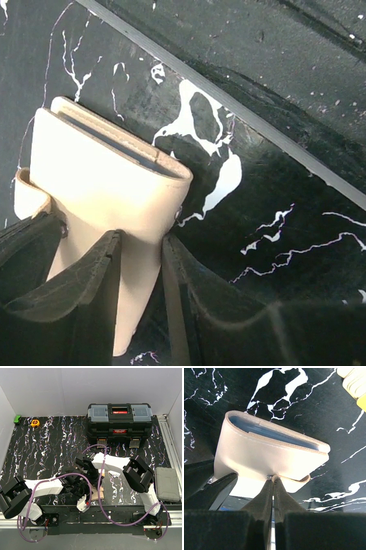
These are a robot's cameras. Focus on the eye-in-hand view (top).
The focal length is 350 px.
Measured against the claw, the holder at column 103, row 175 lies left.
